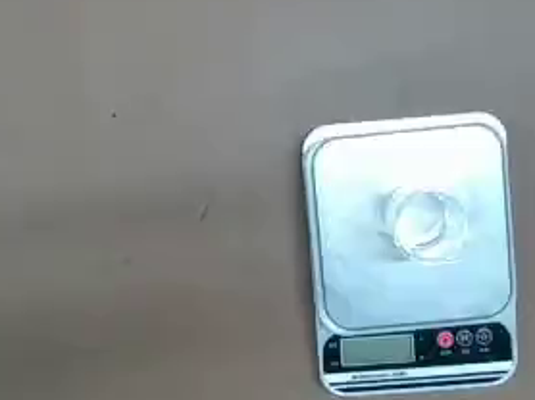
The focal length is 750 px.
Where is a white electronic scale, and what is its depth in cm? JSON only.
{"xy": [337, 229], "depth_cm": 53.2}
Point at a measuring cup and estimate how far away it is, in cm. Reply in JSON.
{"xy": [424, 222], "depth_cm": 52.7}
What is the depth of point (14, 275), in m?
0.57
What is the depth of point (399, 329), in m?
0.54
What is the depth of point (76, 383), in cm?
58.1
